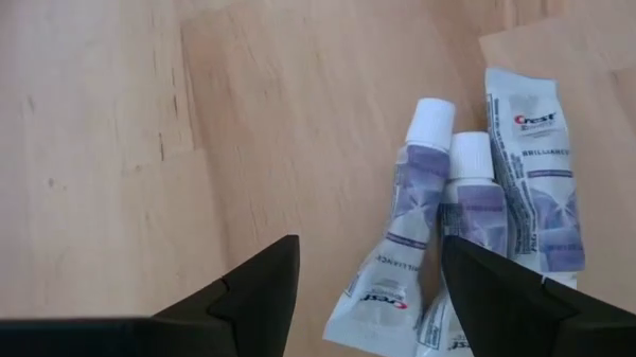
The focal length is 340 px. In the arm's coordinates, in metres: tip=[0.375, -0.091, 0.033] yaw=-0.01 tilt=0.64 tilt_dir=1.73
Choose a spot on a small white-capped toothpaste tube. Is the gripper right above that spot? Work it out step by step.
Small white-capped toothpaste tube: at (373, 322)
Where the gripper would land: (375, 258)
Offset right in the picture ≈ -0.002 m
Offset up in the picture ≈ -0.023 m
Picture right, in the arm's axes = (cos(yaw), sin(yaw)) = (cos(-0.01), sin(-0.01)) = (1.000, -0.010)
Picture up, in the arm's axes = (-sin(yaw), cos(yaw)) = (0.010, 1.000)
Move = offset right * picture right + offset up * picture up = -0.002 * (1.000, -0.010) + (-0.023) * (0.010, 1.000) = (-0.002, -0.023) m
Target = tip + move = (0.375, -0.091) + (-0.002, -0.023) = (0.373, -0.114) m
Length of the move = sqrt((-0.002)^2 + (-0.023)^2) = 0.023 m
Lined up (within 0.02 m)? 0.023 >= 0.02, so no
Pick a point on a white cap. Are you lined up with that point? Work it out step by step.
White cap: at (429, 132)
Where the gripper would land: (375, 258)
Offset right in the picture ≈ 0.023 m
Offset up in the picture ≈ 0.046 m
Picture right, in the arm's axes = (cos(yaw), sin(yaw)) = (cos(-0.01), sin(-0.01)) = (1.000, -0.010)
Picture up, in the arm's axes = (-sin(yaw), cos(yaw)) = (0.010, 1.000)
Move = offset right * picture right + offset up * picture up = 0.023 * (1.000, -0.010) + 0.046 * (0.010, 1.000) = (0.023, 0.046) m
Target = tip + move = (0.375, -0.091) + (0.023, 0.046) = (0.398, -0.045) m
Length of the move = sqrt(0.023^2 + 0.046^2) = 0.051 m
Lined up (within 0.02 m)? 0.051 >= 0.02, so no
